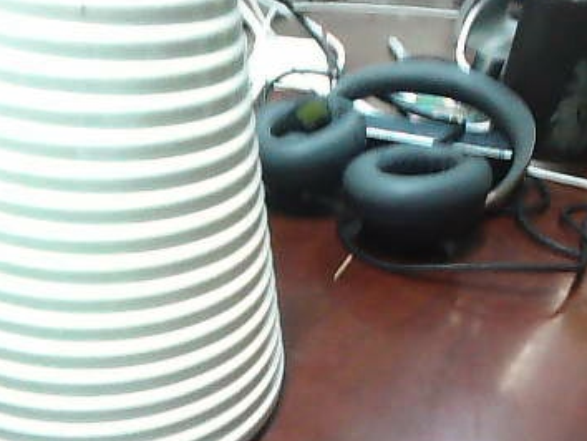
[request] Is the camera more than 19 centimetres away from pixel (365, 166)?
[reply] yep
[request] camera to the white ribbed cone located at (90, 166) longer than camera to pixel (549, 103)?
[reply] nope
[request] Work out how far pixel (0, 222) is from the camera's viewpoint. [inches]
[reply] 9.1
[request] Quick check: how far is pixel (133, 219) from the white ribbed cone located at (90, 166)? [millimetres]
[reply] 22
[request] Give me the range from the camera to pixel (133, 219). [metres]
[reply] 0.240
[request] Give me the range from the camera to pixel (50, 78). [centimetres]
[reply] 22.2
